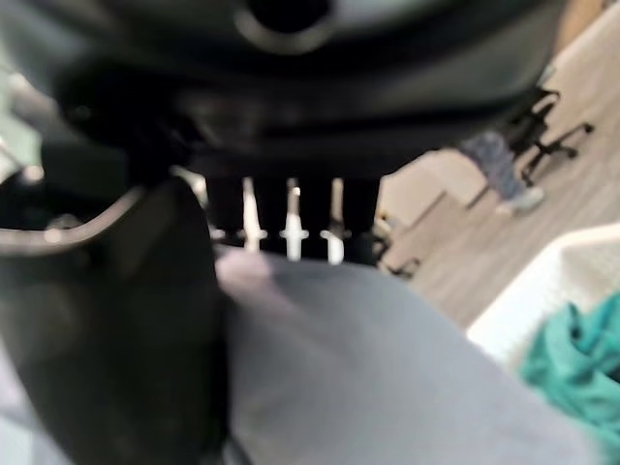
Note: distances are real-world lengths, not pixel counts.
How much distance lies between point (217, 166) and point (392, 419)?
82 mm

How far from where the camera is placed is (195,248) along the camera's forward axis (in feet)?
0.22

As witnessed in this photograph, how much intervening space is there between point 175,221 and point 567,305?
464 millimetres

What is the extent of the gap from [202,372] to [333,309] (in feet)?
0.13

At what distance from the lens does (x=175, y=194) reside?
0.06 meters

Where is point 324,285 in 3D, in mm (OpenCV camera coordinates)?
(5, 14, 95)

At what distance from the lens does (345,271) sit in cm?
10.1

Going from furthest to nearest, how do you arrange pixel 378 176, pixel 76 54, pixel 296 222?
pixel 296 222, pixel 378 176, pixel 76 54

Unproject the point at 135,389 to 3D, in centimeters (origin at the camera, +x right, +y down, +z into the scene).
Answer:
(-3.6, 3.0, 6.0)

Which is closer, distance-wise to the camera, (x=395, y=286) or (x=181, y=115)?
(x=181, y=115)

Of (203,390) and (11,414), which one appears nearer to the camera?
(203,390)

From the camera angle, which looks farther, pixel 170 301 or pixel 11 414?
pixel 11 414

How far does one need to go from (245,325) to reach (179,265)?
0.03m

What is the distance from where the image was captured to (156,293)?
0.196ft

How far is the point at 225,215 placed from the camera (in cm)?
11.3

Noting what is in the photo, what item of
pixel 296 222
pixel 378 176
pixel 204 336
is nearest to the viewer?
pixel 204 336

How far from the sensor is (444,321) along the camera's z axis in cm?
9.8

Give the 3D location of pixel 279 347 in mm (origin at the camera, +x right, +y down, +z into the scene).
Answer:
(-8, 29, 81)

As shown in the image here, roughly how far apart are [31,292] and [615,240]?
0.50 m

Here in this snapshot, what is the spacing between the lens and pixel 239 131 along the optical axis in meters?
0.07

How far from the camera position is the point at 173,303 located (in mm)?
63

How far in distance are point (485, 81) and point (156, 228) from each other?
0.07 metres

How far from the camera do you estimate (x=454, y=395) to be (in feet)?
0.27
